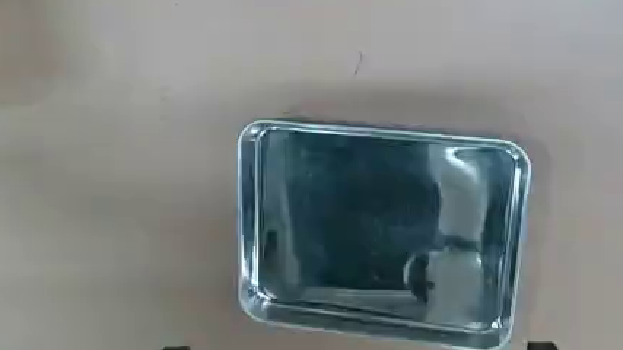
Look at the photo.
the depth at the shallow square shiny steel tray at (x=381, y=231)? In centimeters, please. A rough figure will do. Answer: 54 centimeters
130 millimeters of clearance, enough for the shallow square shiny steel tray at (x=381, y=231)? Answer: no
